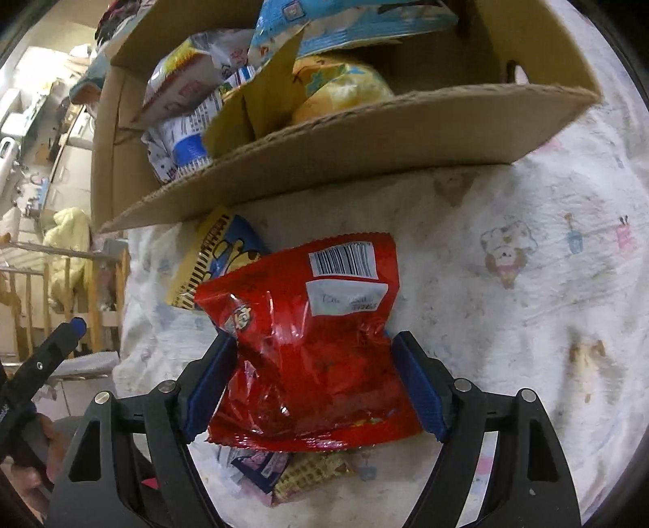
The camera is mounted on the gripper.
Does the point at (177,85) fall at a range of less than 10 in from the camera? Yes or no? yes
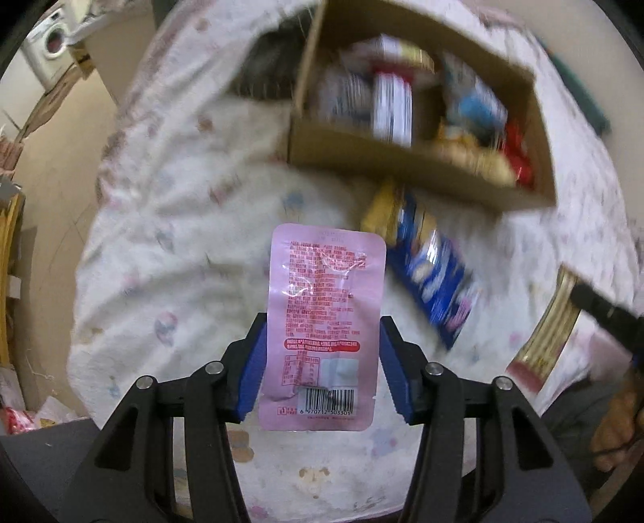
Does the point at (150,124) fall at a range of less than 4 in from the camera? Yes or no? no
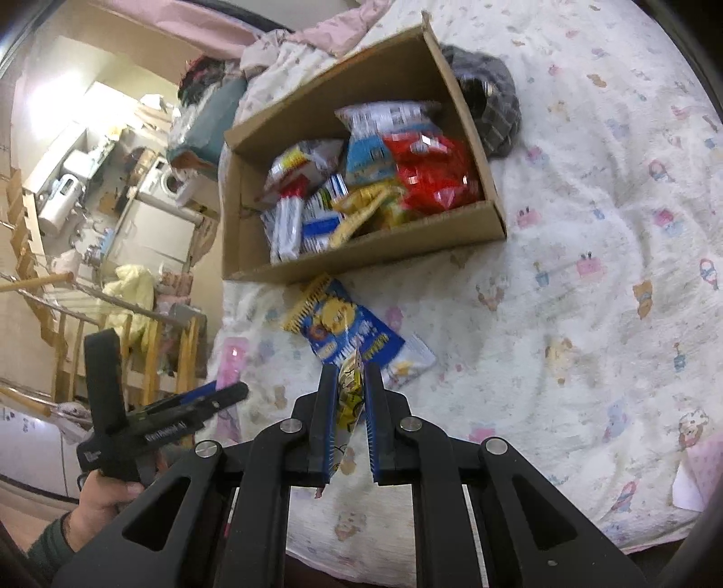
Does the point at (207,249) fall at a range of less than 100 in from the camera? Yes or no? yes
